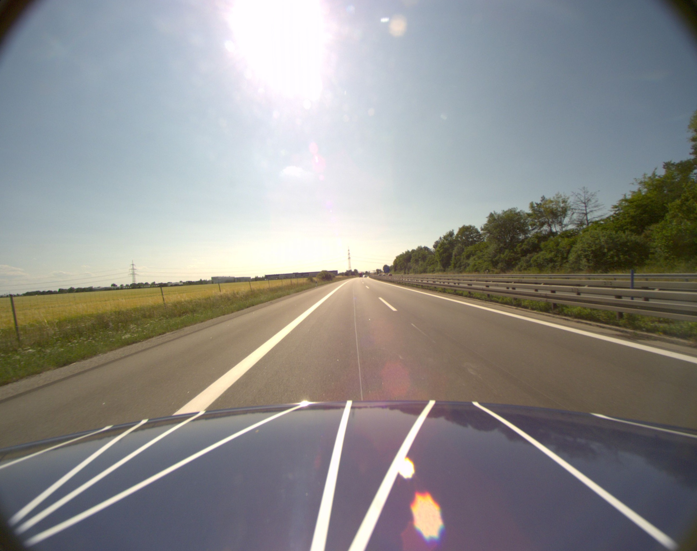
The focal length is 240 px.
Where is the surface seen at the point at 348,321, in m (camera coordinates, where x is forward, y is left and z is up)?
(8.70, 0.07, -1.54)

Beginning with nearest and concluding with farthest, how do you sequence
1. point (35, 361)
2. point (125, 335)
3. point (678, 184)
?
1. point (35, 361)
2. point (125, 335)
3. point (678, 184)

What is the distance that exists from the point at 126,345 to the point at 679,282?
31.2 metres

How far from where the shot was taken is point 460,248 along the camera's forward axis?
6119cm

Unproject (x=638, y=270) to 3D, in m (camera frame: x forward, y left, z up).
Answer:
(21.15, -24.92, 0.68)

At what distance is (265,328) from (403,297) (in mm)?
10783

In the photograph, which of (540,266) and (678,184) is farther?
(540,266)

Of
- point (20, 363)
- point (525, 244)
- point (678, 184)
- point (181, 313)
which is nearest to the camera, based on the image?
point (20, 363)

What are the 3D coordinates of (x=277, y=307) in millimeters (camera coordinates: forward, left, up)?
(13333, 3928, -1599)

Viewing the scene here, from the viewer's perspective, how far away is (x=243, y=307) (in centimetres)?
1338

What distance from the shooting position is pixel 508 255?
3965 centimetres

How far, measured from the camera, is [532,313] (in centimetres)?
889

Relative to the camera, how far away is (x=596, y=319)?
265 inches

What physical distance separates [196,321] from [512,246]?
4541 cm

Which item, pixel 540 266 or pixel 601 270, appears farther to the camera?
pixel 540 266

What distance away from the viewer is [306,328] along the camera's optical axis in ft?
25.4

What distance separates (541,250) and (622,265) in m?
12.6

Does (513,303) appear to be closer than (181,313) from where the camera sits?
Yes

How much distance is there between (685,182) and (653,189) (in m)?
5.48

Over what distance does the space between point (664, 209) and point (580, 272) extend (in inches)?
373

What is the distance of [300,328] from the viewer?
7859 mm

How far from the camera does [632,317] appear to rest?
5598mm

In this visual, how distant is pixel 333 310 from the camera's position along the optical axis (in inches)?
451
